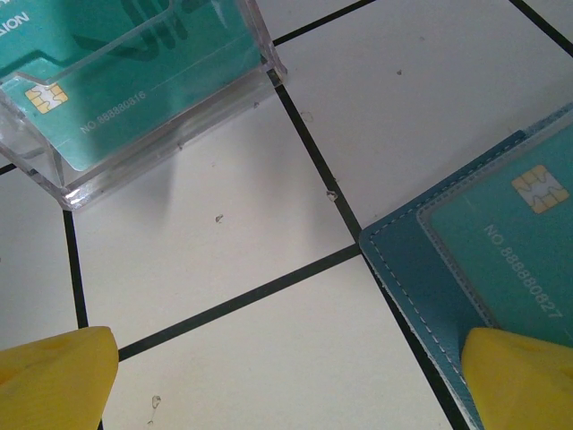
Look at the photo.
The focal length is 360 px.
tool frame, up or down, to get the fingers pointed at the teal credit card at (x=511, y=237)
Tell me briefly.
Move up.
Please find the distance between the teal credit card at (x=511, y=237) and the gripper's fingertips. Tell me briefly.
Around 68 mm, I'd say.
